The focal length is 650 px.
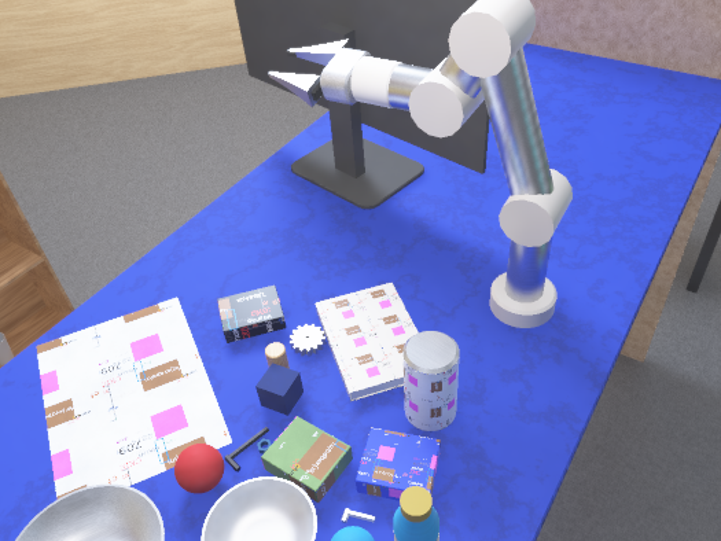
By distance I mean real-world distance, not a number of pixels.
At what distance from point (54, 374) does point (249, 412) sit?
29.7 centimetres

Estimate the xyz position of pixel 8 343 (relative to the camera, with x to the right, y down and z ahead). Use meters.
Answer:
(-1.219, 0.255, 2.279)

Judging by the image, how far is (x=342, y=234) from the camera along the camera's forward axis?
1.109 metres

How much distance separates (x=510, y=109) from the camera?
736 millimetres

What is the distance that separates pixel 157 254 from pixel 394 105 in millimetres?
513

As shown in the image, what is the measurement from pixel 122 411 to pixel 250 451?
19.2 centimetres

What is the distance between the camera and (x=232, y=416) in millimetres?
845

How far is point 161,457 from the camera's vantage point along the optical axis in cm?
80.6

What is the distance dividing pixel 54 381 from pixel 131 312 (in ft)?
0.487

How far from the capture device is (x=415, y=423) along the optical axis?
0.802 m

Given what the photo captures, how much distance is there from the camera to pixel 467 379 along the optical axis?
862 mm

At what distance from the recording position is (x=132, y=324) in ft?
3.223

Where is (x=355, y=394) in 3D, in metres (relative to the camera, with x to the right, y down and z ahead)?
(-0.007, 0.163, 0.845)

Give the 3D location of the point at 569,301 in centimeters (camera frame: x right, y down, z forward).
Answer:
(31.1, 4.6, 95.5)

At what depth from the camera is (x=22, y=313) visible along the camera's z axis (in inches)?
92.06

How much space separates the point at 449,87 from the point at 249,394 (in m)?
0.470

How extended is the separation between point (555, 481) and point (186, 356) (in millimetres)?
525

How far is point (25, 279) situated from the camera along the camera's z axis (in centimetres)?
230.2
